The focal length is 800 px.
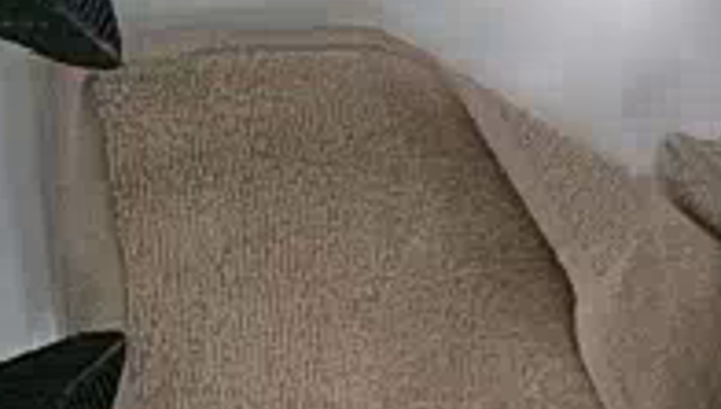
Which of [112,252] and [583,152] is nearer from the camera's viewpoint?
[112,252]

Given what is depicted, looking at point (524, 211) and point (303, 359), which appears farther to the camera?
point (524, 211)

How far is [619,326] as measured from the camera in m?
0.264

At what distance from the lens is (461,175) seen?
24.4 centimetres

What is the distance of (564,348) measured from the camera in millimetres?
259

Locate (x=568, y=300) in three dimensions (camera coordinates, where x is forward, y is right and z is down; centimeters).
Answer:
(26.1, 6.9, 3.2)

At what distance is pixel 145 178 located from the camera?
0.662 ft

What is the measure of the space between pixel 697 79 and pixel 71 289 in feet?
0.801

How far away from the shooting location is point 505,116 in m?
0.242

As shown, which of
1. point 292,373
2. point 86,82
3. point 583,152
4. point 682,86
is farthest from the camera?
point 682,86

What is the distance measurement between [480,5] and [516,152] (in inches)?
2.15

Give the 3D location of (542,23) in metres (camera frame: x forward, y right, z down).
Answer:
(0.274, 0.064, -0.063)

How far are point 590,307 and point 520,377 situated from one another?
3.2cm

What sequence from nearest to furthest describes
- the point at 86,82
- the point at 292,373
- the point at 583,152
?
the point at 86,82 → the point at 292,373 → the point at 583,152

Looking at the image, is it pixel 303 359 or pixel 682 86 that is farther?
pixel 682 86

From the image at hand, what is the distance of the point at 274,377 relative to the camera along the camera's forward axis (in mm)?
217

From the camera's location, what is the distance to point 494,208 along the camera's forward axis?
249 mm

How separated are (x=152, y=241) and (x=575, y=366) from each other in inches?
5.63

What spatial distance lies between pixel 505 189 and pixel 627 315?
6.2cm

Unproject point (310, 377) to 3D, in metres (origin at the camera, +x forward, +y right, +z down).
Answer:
(0.222, -0.013, 0.047)

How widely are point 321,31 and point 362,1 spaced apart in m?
0.023

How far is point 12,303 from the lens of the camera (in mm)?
194

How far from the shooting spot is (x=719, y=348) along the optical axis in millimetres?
280
